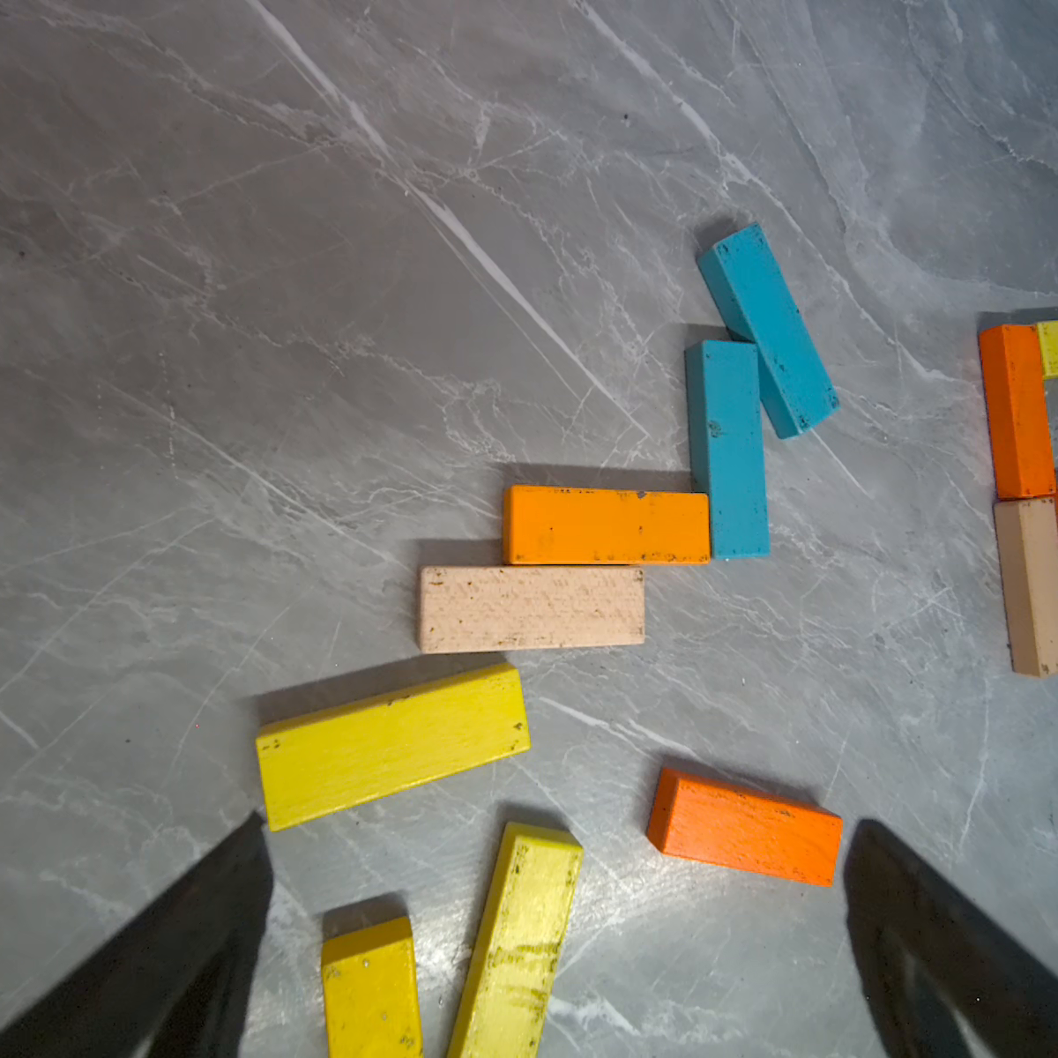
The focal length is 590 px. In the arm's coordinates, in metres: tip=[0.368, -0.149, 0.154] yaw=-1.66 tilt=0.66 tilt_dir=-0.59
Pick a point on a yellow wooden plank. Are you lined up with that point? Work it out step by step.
Yellow wooden plank: pixel (373, 1019)
Going straight down, the gripper lands at: (445, 710)
Gap right in the picture ≈ -0.022 m
Gap up in the picture ≈ -0.091 m
Picture right, in the arm's axes = (cos(yaw), sin(yaw)) = (cos(-1.66), sin(-1.66)) = (-0.089, -0.996)
Picture up, in the arm's axes = (-sin(yaw), cos(yaw)) = (0.996, -0.089)
Move = gap right · picture right + gap up · picture up = -0.022 · (-0.089, -0.996) + (-0.091) · (0.996, -0.089) = (-0.089, 0.030) m
Target = tip + move = (0.368, -0.149) + (-0.089, 0.030) = (0.279, -0.119) m
Distance to move = √((-0.089)² + 0.030²) = 0.094 m
Lined up (within 0.02 m)? 0.094 ≥ 0.02, so no
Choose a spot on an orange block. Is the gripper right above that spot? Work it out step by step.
Orange block: pixel (719, 824)
Going straight down, the gripper lands at: (445, 710)
Gap right in the picture ≈ 0.112 m
Gap up in the picture ≈ -0.051 m
Picture right, in the arm's axes = (cos(yaw), sin(yaw)) = (cos(-1.66), sin(-1.66)) = (-0.089, -0.996)
Picture up, in the arm's axes = (-sin(yaw), cos(yaw)) = (0.996, -0.089)
Move = gap right · picture right + gap up · picture up = 0.112 · (-0.089, -0.996) + (-0.051) · (0.996, -0.089) = (-0.061, -0.107) m
Target = tip + move = (0.368, -0.149) + (-0.061, -0.107) = (0.307, -0.256) m
Distance to move = √((-0.061)² + (-0.107)²) = 0.123 m
Lined up (within 0.02 m)? 0.123 ≥ 0.02, so no
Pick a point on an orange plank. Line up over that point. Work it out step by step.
Orange plank: pixel (1014, 383)
Going straight down, the gripper lands at: (445, 710)
Gap right in the picture ≈ 0.305 m
Gap up in the picture ≈ 0.142 m
Picture right, in the arm's axes = (cos(yaw), sin(yaw)) = (cos(-1.66), sin(-1.66)) = (-0.089, -0.996)
Picture up, in the arm's axes = (-sin(yaw), cos(yaw)) = (0.996, -0.089)
Move = gap right · picture right + gap up · picture up = 0.305 · (-0.089, -0.996) + 0.142 · (0.996, -0.089) = (0.114, -0.316) m
Target = tip + move = (0.368, -0.149) + (0.114, -0.316) = (0.482, -0.465) m
Distance to move = √(0.114² + (-0.316)²) = 0.336 m
Already lined up (within 0.02 m)? 0.336 ≥ 0.02, so no
